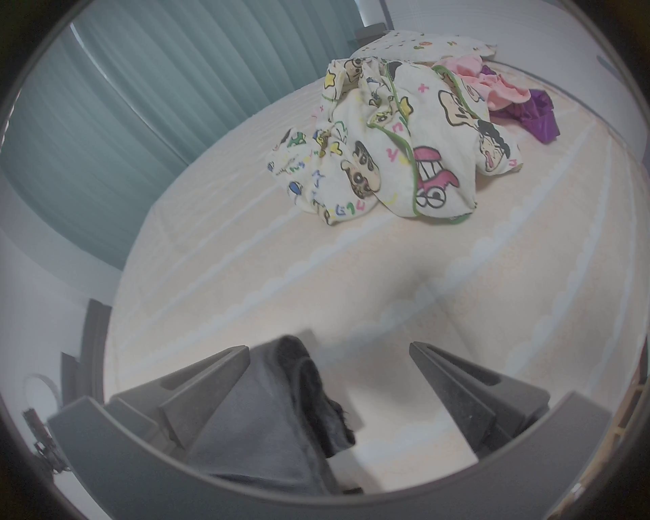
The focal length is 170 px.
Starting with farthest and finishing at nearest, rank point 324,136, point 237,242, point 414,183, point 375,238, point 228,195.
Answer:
point 228,195, point 237,242, point 324,136, point 375,238, point 414,183

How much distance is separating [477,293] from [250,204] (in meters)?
0.287

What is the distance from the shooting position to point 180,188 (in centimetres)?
59.5

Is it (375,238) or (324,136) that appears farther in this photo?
(324,136)

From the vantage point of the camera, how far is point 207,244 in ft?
0.820

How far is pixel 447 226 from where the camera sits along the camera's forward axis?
12.6 cm

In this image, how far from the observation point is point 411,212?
0.128 meters

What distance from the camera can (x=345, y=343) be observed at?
11.8 cm

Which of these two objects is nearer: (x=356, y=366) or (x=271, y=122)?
(x=356, y=366)

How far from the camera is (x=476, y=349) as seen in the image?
83 millimetres

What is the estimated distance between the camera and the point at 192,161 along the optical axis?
3.412ft

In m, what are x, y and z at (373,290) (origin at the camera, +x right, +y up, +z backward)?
(0.036, -0.022, -0.127)

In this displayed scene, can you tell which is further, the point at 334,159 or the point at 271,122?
the point at 271,122

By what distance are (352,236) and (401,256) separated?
0.153 feet

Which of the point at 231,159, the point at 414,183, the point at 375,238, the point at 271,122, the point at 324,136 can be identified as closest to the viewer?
the point at 414,183

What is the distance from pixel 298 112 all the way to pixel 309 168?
0.402m

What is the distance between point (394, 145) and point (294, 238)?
4.95 inches

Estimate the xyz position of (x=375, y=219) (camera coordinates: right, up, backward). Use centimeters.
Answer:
(4.7, 3.7, -15.4)

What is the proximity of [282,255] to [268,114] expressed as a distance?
2.420 feet

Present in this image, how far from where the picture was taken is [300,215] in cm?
19.4

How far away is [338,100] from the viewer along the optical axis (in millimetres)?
161

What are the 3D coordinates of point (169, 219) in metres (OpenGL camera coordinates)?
(-0.492, 0.130, -0.435)

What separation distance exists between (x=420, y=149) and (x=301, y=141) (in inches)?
7.38
